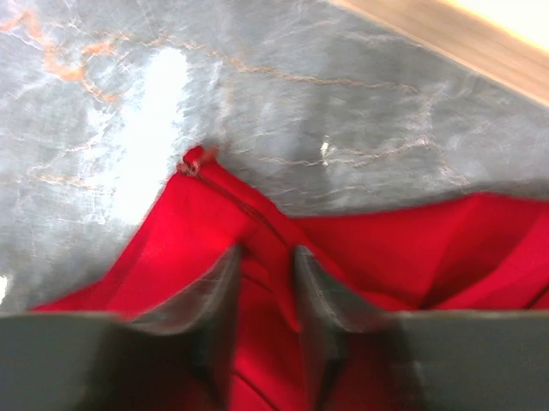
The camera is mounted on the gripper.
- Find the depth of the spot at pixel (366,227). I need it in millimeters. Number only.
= 164
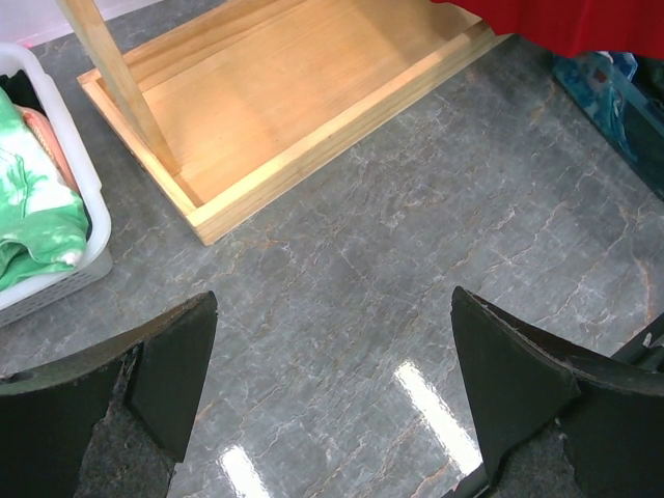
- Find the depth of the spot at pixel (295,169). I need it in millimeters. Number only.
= 443
